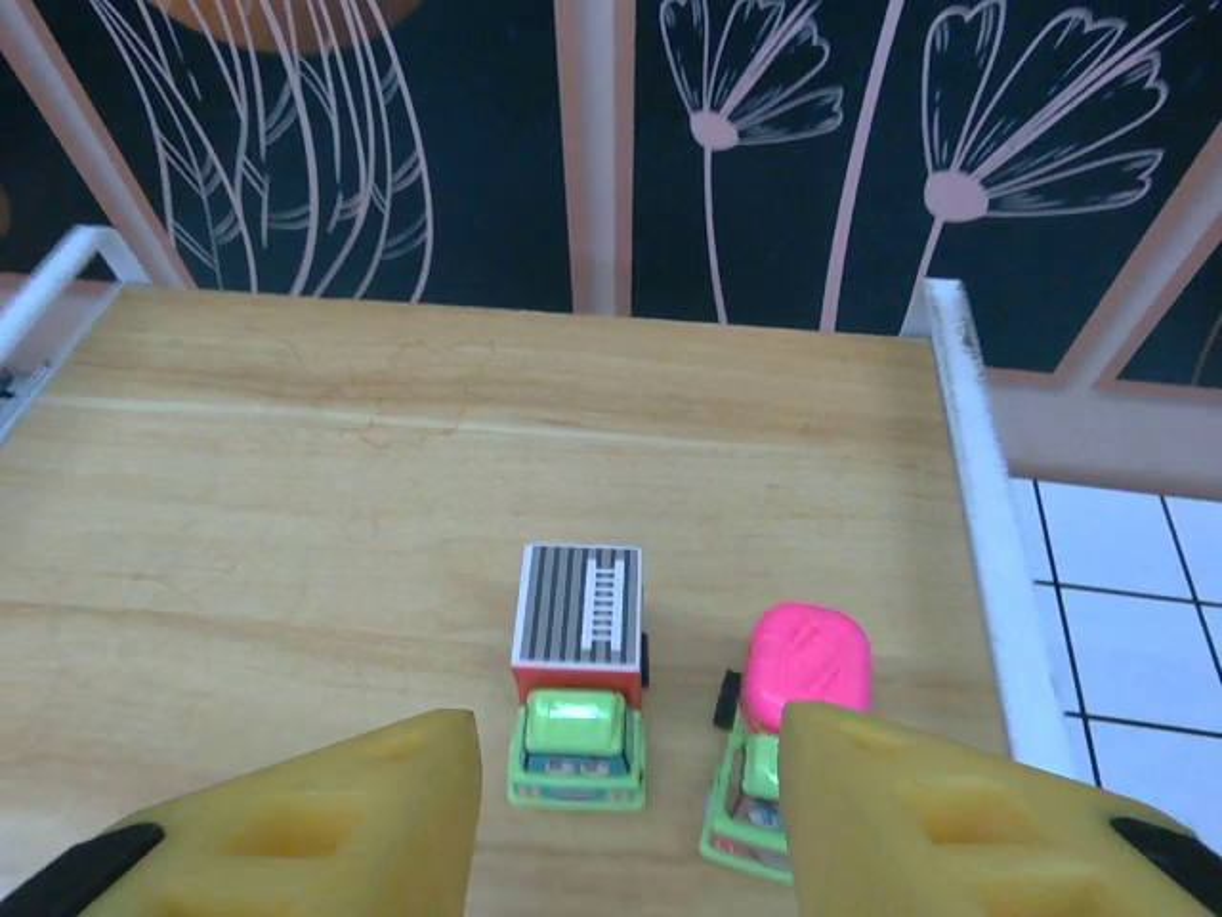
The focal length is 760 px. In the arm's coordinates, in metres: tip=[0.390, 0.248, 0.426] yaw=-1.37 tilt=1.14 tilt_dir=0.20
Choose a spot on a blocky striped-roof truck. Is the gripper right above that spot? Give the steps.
Blocky striped-roof truck: at (579, 660)
Where the gripper would land: (629, 877)
Offset right in the image ~ -0.010 m
Offset up in the image ~ 0.033 m
Image right, in the arm's axes = (cos(yaw), sin(yaw)) = (cos(-1.37), sin(-1.37)) = (0.199, -0.980)
Image up, in the arm's axes = (-sin(yaw), cos(yaw)) = (0.980, 0.199)
Move = offset right * image right + offset up * image up = -0.010 * (0.199, -0.980) + 0.033 * (0.980, 0.199) = (0.030, 0.016) m
New position = tip + move = (0.390, 0.248) + (0.030, 0.016) = (0.420, 0.264) m
Distance to move = sqrt(0.030**2 + 0.016**2) = 0.034 m
Lined up (within 0.02 m)? 0.034 >= 0.02, so no
